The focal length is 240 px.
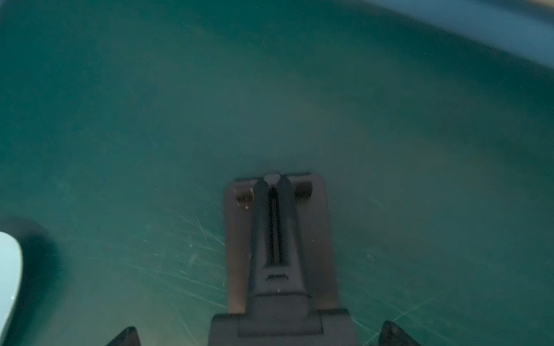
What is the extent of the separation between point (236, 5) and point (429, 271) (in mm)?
245

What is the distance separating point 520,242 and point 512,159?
2.03 inches

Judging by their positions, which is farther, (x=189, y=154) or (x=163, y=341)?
(x=189, y=154)

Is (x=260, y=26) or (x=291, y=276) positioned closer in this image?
(x=291, y=276)

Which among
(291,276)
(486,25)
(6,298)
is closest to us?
(291,276)

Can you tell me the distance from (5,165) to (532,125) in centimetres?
40.3

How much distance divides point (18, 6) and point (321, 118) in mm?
311

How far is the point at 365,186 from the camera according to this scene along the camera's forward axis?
17.6cm

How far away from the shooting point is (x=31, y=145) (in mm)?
190

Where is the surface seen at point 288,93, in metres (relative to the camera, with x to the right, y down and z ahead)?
(0.008, -0.056, 0.198)

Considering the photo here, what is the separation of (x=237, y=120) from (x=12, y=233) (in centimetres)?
19.7

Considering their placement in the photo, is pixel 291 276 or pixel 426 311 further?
pixel 426 311

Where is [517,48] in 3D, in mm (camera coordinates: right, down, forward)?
(171, -82, 200)

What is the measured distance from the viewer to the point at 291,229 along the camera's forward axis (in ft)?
0.356

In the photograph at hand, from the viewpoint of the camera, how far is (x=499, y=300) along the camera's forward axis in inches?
6.10

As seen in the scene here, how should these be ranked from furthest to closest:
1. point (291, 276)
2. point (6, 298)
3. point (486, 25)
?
point (486, 25) > point (6, 298) > point (291, 276)

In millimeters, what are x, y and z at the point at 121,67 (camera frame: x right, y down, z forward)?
(-137, -85, 209)

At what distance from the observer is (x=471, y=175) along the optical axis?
0.177m

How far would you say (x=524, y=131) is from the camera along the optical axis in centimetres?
18.5

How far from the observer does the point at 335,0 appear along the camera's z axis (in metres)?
0.220

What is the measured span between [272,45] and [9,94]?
0.238 meters

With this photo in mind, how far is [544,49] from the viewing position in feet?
0.643

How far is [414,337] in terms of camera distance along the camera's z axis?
149 millimetres
